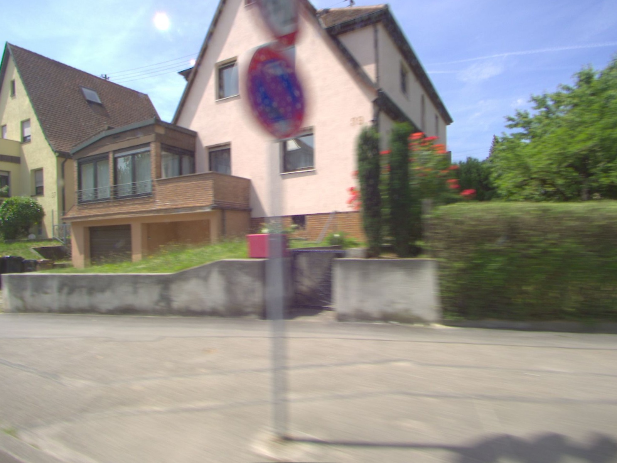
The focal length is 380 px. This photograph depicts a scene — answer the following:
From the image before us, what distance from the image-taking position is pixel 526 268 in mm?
5320

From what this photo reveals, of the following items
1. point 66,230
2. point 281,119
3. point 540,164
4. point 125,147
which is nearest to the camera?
point 281,119

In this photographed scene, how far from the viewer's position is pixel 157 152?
12.5m

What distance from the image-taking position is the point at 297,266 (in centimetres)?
701

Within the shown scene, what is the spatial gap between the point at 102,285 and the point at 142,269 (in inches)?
27.4

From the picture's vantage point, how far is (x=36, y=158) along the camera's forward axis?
19.7 meters

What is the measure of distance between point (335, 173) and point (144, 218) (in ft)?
22.5

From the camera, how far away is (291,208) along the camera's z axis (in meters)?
12.0

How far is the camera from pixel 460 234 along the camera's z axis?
546 cm

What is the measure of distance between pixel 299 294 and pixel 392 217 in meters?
2.24

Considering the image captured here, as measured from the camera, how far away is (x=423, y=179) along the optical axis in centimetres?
637

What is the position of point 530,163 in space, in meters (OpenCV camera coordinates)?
(6.59, -1.94, 11.57)

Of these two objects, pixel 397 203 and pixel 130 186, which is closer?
pixel 397 203

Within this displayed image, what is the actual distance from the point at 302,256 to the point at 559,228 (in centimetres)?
397

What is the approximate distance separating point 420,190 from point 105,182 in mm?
12274

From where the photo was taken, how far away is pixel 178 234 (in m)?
14.7

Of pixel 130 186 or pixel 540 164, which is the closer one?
pixel 540 164

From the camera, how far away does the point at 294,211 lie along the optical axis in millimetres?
12028

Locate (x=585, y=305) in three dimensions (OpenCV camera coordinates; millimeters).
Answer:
(3828, 988, 5391)

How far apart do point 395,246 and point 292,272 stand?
1966mm

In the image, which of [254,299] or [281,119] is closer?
[281,119]

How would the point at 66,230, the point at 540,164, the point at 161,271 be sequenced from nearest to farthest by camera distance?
1. the point at 161,271
2. the point at 540,164
3. the point at 66,230

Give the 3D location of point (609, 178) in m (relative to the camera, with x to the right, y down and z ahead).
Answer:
(10.24, -1.73, 13.36)
